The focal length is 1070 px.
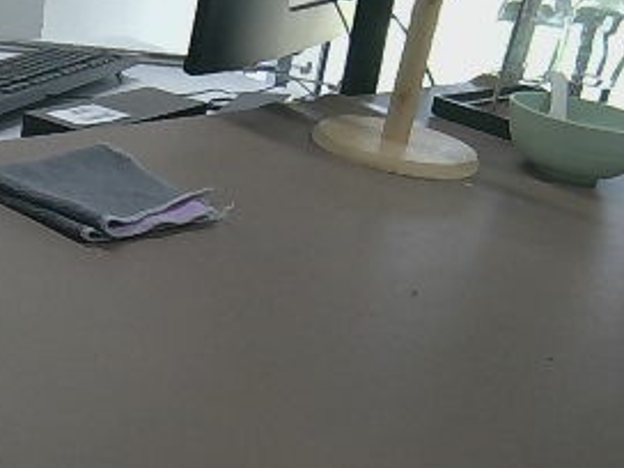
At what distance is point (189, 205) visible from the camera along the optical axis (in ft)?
2.341

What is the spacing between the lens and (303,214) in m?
0.772

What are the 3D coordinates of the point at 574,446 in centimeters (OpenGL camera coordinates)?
(12.3, -10.0, -51.7)

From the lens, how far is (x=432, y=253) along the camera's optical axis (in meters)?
0.744

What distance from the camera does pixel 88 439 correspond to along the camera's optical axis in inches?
16.92

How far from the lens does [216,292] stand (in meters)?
0.605

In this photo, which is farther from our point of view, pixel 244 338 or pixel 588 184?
pixel 588 184

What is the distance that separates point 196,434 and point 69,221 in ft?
0.779

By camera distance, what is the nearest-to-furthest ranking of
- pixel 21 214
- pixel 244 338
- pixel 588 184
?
pixel 244 338 → pixel 21 214 → pixel 588 184

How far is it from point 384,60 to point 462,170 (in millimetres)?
325

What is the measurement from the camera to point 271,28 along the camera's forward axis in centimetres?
113.9

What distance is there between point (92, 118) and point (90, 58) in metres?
0.479

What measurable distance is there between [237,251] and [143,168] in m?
0.131

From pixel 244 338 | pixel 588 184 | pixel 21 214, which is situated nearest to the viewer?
pixel 244 338

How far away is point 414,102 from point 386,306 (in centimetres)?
37.4

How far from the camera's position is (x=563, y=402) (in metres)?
0.558

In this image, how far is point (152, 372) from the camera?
0.498m

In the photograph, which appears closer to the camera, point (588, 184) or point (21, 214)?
point (21, 214)

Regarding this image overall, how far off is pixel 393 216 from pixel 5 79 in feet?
2.241

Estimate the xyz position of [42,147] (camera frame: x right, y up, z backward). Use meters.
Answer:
(-0.204, 0.066, -0.799)

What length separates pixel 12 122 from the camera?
3.983ft

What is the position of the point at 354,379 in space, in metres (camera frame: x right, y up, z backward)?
(0.021, -0.073, -0.535)
